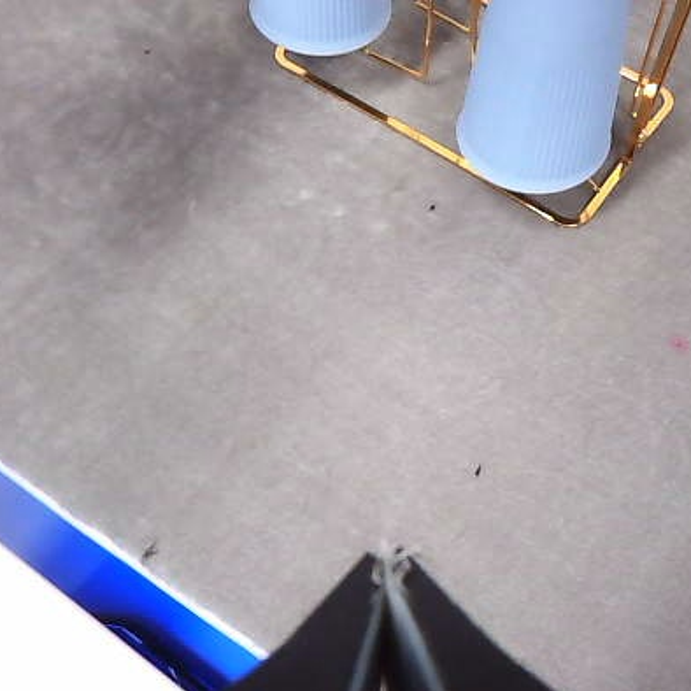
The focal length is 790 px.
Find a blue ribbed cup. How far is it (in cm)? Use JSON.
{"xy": [542, 95], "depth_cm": 36.4}
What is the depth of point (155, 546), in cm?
37.4
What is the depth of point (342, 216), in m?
0.455
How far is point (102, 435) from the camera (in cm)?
39.6
